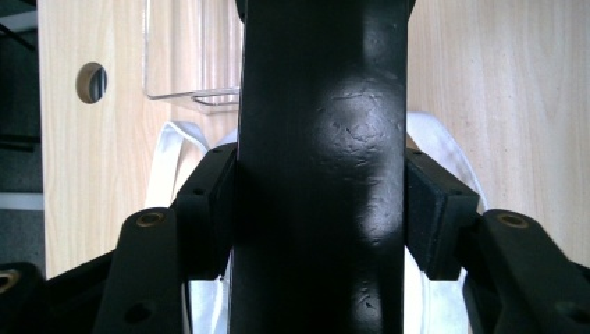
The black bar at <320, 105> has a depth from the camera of 88 millimetres.
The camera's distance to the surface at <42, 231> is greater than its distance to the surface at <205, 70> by 929 millimetres.
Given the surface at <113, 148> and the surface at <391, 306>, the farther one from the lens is the surface at <113, 148>.
